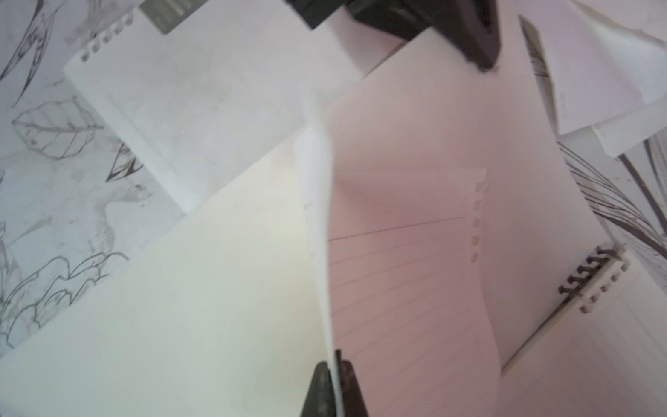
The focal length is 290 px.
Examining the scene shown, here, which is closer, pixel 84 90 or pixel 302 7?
pixel 302 7

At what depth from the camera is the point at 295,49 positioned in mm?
214

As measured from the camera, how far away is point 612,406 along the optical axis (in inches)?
7.16

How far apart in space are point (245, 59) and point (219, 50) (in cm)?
2.0

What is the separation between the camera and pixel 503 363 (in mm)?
186

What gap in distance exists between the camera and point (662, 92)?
223 mm

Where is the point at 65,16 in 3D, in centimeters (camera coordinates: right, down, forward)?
(-19.7, -13.1, 21.3)

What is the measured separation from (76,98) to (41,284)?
119mm

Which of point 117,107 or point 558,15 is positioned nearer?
point 117,107

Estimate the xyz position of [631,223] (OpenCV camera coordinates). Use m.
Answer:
(0.212, 0.010, 0.205)

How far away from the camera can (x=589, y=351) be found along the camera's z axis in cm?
18.8

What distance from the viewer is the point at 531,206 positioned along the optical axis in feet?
0.663

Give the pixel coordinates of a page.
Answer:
(409, 253)

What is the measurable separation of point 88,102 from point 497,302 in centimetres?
30.9

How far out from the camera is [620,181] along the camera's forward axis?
0.210 m

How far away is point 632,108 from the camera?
220 millimetres

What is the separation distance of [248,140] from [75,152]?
11.8 cm

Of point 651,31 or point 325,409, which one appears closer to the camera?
point 325,409
